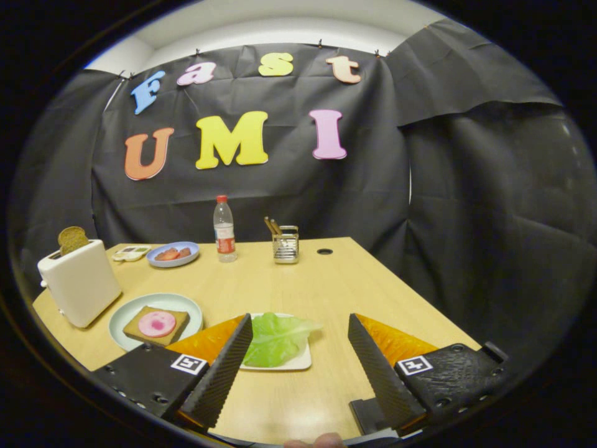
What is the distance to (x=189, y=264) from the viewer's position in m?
0.580

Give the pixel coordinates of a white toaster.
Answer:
[81, 282]

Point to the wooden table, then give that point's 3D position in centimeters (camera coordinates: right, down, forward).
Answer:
[303, 286], at (1.1, 16.9, 45.2)

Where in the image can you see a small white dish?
[131, 252]

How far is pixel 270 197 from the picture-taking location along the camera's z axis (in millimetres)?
933

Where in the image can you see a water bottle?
(224, 229)

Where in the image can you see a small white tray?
(297, 363)

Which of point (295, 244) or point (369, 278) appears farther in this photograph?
point (295, 244)

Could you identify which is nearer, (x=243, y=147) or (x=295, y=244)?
(x=295, y=244)

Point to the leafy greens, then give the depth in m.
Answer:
(277, 338), 0.242 m

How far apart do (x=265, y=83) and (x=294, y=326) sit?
1180 millimetres

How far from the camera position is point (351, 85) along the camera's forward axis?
0.814 m

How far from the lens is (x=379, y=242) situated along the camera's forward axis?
1.009m

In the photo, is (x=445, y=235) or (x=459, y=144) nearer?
(x=459, y=144)

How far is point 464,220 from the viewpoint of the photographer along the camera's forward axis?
0.570 meters

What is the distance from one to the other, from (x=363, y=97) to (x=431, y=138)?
449 millimetres

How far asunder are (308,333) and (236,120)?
1019 millimetres

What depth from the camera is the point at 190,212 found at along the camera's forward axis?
878mm

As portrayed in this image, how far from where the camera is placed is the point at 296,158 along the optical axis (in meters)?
0.911

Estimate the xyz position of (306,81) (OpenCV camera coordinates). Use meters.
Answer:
(0.026, -0.889, 0.809)

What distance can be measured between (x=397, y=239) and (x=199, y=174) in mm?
1082

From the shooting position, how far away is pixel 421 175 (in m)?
0.799

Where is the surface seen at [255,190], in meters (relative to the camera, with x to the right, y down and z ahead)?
(-0.201, -0.182, 0.916)
